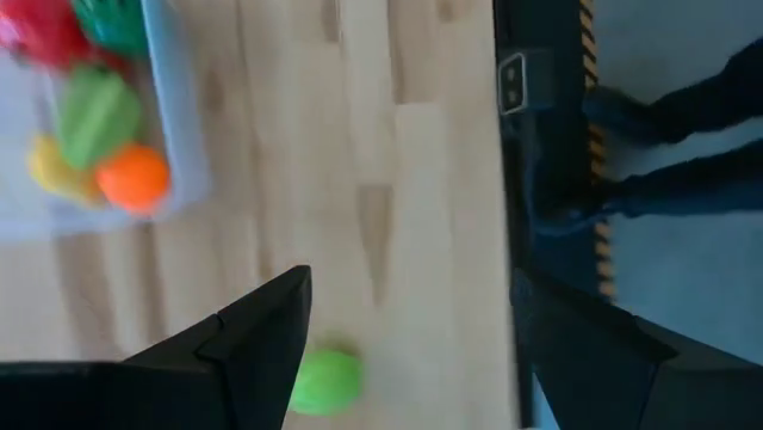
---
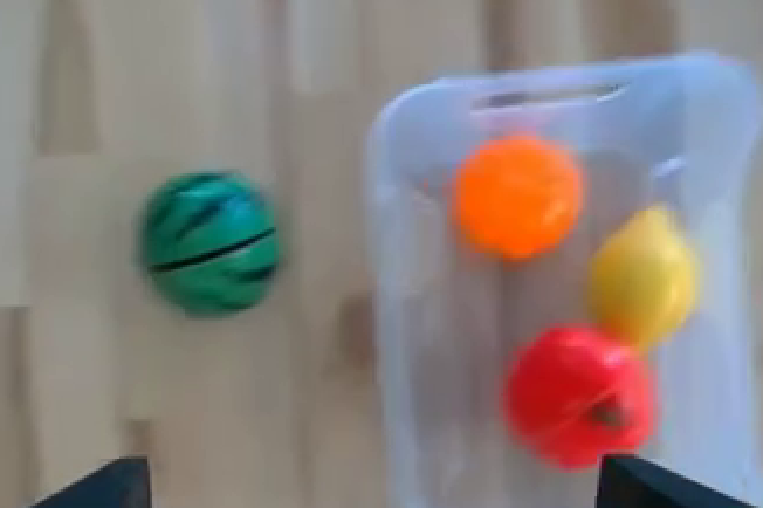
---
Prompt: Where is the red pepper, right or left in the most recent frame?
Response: Right

